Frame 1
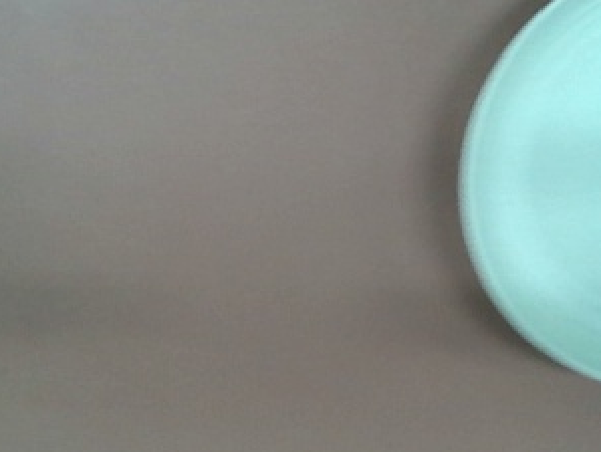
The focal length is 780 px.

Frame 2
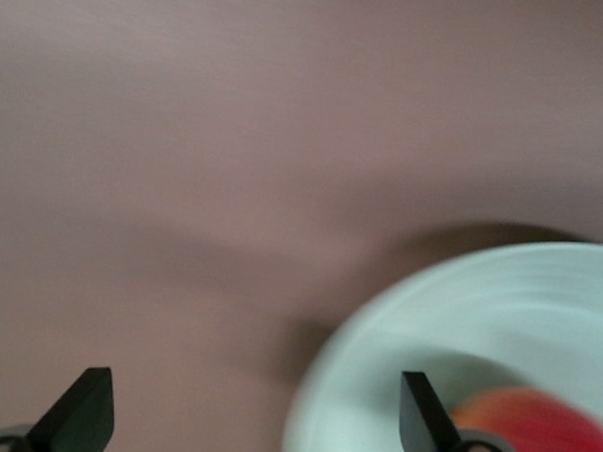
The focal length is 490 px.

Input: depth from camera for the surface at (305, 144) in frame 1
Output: 16.4 inches
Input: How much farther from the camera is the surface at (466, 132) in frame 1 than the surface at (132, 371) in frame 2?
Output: 5.5 inches
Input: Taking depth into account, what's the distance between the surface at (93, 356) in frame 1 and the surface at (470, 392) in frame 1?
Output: 8.6 inches
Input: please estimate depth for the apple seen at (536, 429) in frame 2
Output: 8.4 inches
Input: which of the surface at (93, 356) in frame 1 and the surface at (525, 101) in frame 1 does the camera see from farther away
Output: the surface at (93, 356) in frame 1
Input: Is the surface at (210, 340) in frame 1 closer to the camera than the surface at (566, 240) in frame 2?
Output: no
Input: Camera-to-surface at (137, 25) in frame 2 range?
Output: 8.8 inches
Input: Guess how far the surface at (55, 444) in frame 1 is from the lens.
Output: 18.8 inches
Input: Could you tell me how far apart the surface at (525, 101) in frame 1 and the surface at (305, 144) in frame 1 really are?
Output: 4.5 inches
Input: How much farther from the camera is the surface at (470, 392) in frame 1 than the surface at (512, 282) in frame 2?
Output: 8.2 inches
